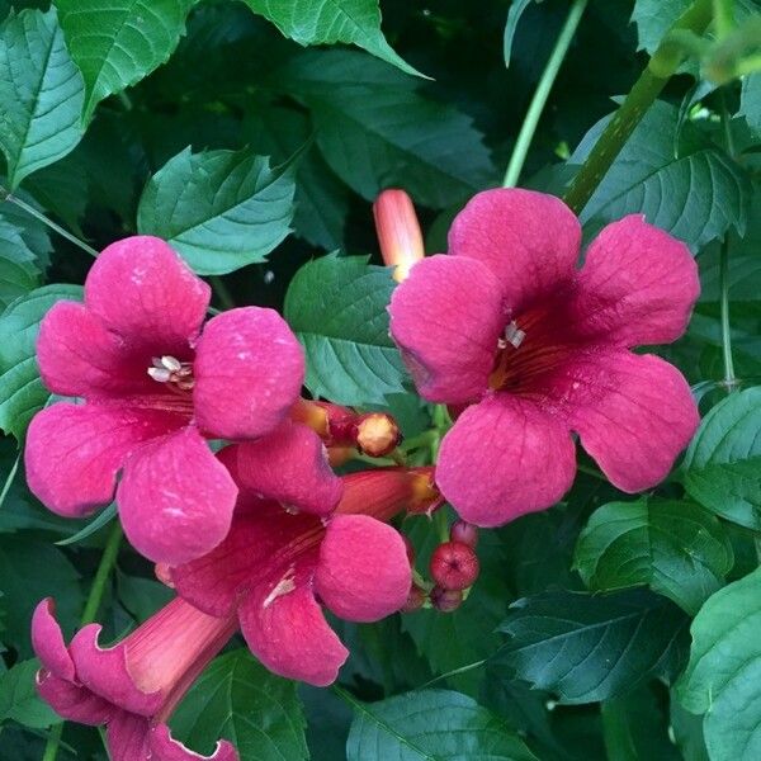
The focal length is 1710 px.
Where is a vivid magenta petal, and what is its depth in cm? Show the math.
Location: (85, 452)
Endpoints: (29, 485), (173, 415)
Apparent size = √((173 − 29)² + (485 − 415)²) = 160 px
True size ≈ 2.9 cm
Distance = focal length × true size / apparent size = 1710 × 2.9 / 160 = 31.0 cm
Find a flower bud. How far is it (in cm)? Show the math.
Location: (397, 232)
Endpoints: (390, 190), (405, 277)
Apparent size = √((405 − 390)² + (277 − 190)²) = 88 px
True size ≈ 1.9 cm
Distance = focal length × true size / apparent size = 1710 × 1.9 / 88 = 36.9 cm
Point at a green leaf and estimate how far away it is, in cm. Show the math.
Location: (390, 130)
Endpoints: (288, 69), (481, 188)
Apparent size = √((481 − 288)² + (188 − 69)²) = 227 px
True size ≈ 5.7 cm
Distance = focal length × true size / apparent size = 1710 × 5.7 / 227 = 42.9 cm
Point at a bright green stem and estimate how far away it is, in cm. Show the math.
Location: (90, 617)
Endpoints: (47, 759), (118, 523)
Apparent size = √((118 − 47)² + (759 − 523)²) = 246 px
True size ≈ 5.7 cm
Distance = focal length × true size / apparent size = 1710 × 5.7 / 246 = 39.6 cm
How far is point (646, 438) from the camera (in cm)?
30.7
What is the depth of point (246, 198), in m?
0.360
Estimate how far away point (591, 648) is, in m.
0.355
